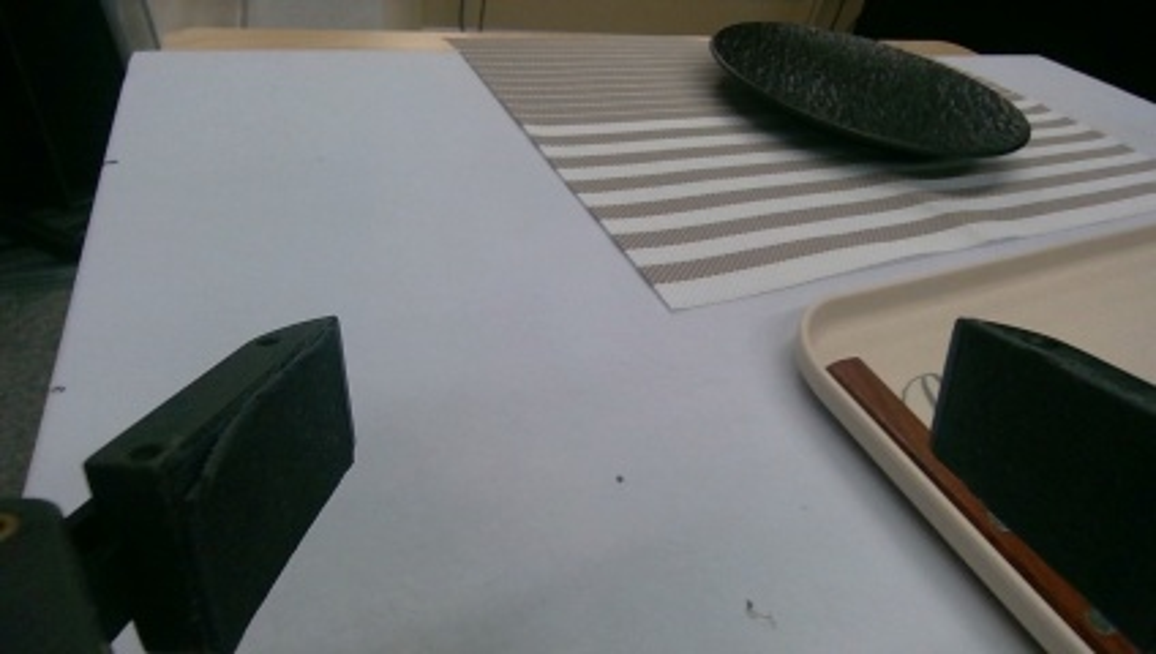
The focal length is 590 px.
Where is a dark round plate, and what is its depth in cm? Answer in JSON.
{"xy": [868, 88], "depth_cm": 42.2}
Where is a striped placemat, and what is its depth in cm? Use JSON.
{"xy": [764, 205], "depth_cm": 28.9}
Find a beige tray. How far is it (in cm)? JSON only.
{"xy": [871, 339], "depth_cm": 22.2}
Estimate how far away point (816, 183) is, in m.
0.316
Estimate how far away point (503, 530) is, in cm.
15.1
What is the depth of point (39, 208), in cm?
107.8
